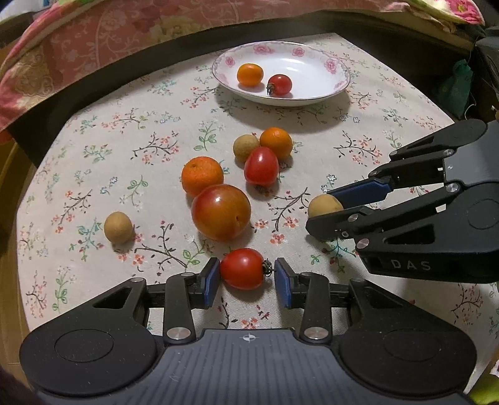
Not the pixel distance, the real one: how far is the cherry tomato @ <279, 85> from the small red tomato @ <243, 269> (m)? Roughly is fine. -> Close to 0.21 m.
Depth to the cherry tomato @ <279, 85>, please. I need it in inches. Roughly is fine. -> Looks like 10 in.
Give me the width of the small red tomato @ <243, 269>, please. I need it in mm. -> Looks like 30 mm.
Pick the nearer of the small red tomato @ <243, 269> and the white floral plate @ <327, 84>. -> Pretty sure it's the small red tomato.
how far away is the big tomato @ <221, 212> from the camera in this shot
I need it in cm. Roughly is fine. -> It's roughly 15 cm from the lens.
